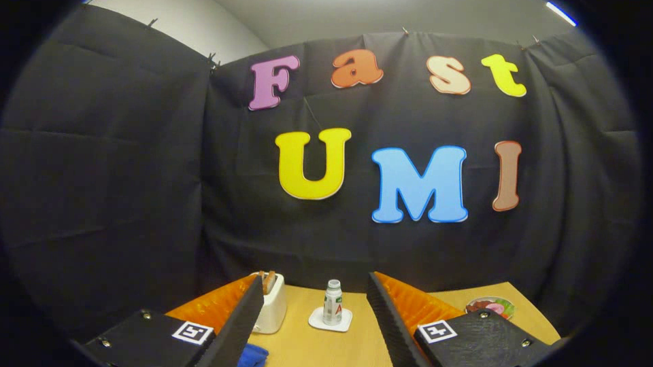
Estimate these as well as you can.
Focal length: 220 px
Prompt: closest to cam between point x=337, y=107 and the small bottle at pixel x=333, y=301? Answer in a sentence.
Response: The closer one is the small bottle at pixel x=333, y=301.

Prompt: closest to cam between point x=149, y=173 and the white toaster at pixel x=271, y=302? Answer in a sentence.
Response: The closer one is the white toaster at pixel x=271, y=302.

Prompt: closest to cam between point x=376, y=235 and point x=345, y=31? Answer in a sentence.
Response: The closer one is point x=376, y=235.

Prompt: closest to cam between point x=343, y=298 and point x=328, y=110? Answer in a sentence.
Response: The closer one is point x=343, y=298.

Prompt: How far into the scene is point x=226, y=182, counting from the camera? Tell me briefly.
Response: 90.2 cm or so.

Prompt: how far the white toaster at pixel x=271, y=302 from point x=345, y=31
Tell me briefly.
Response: Roughly 277.7 cm.

